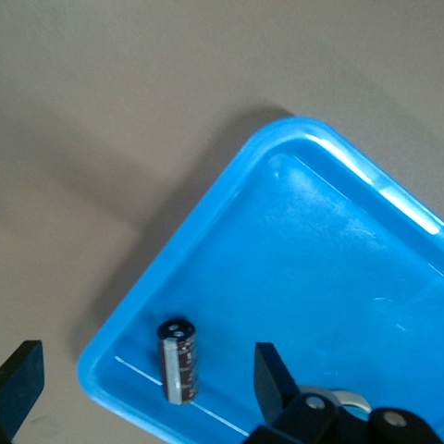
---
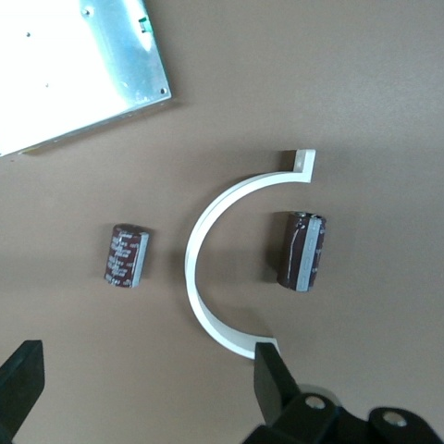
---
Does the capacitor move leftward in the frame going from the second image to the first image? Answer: Yes.
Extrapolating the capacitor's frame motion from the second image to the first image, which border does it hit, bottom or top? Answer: Bottom.
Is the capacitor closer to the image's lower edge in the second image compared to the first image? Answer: No.
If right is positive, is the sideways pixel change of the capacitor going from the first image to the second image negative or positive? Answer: Positive.
